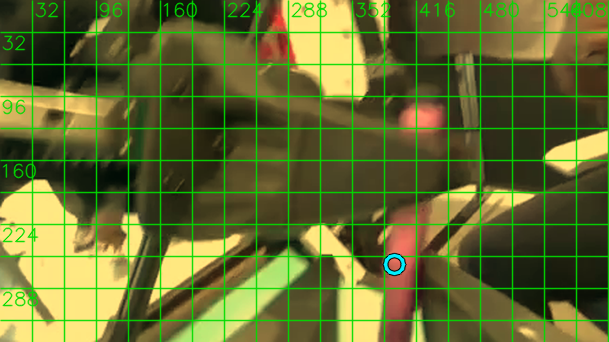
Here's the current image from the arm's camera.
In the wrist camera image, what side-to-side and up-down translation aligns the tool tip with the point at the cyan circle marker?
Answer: 4 millimetres right, then 5 millimetres up.
